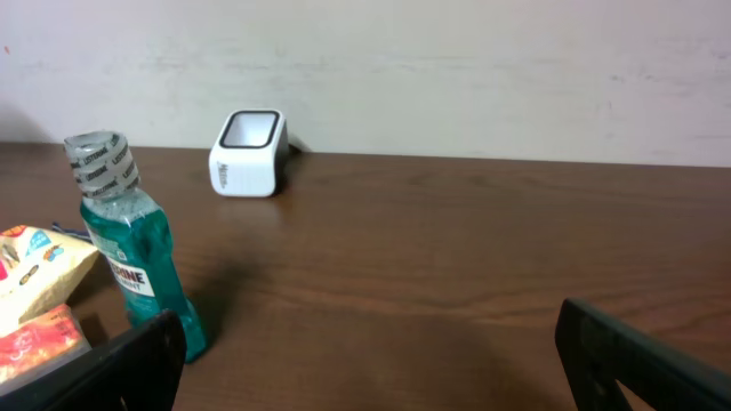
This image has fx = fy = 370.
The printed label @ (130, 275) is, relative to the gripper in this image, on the left.
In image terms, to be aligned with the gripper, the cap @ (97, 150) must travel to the right.
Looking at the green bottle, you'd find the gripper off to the right in this shot.
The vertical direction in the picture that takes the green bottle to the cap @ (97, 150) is up.
